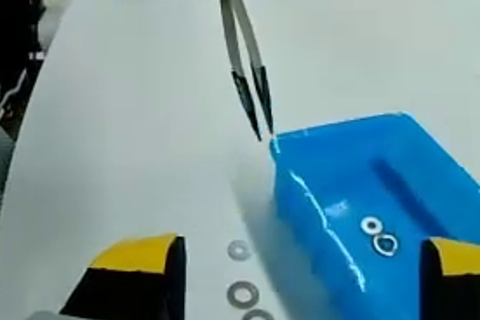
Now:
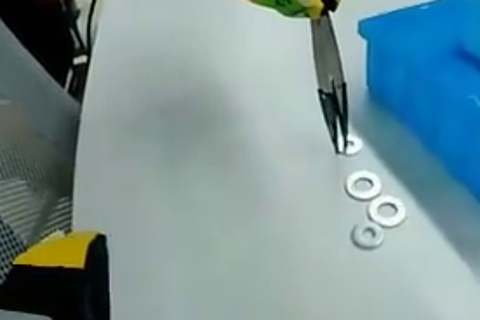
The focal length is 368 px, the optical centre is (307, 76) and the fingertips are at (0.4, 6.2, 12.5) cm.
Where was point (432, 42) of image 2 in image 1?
[346, 160]
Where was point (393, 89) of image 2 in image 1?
[291, 210]
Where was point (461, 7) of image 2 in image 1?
[386, 127]
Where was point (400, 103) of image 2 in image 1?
[296, 222]
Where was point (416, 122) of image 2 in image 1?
[307, 243]
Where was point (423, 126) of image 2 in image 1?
[312, 249]
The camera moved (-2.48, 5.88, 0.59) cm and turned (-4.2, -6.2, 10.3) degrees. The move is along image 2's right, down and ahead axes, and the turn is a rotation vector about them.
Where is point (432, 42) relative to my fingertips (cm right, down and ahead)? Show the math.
Match in image 1: (346, 160)
Lens distortion: small
Corrected for the turn = (346, 160) rotated by (4.2, 6.2, -10.3) degrees = (398, 122)
Disparity in y = 122 - 42 = 80 px
Pixels from centre = 122 - 76 = 46 px
Depth = (focal length * move down - pixels from centre * move ahead) / disparity = (368 * 5.88 - 46 * 0.59) / 80 = (2163.84 - 27.14) / 80 = 2136.7 / 80 = 26.7 cm
Right of the camera ≈ 9.4 cm
Down from the camera ≈ -2.5 cm
From the fingertips = (right, down, depth) - fingertips = (9.4, -2.5, 26.7) - (0.4, 6.2, 12.5) = (9.0, -8.7, 14.2) cm
Would closing now pinch that exact spot? no
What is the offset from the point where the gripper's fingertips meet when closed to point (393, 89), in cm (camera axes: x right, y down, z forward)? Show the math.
Match in image 1: (291, 210)
Lens distortion: small
Corrected for the turn = (291, 210) rotated by (4.2, 6.2, -10.3) degrees = (352, 178)
Disparity in y = 178 - 89 = 89 px
Pixels from centre = 178 - 76 = 102 px
Depth = (focal length * move down - pixels from centre * move ahead) / disparity = (368 * 5.88 - 102 * 0.59) / 89 = (2163.84 - 60.18) / 89 = 2103.66 / 89 = 23.6 cm
Right of the camera ≈ 5.7 cm
Down from the camera ≈ 0.9 cm
From the fingertips = (right, down, depth) - fingertips = (5.7, 0.9, 23.6) - (0.4, 6.2, 12.5) = (5.3, -5.3, 11.1) cm
Would closing now pinch that exact spot? no
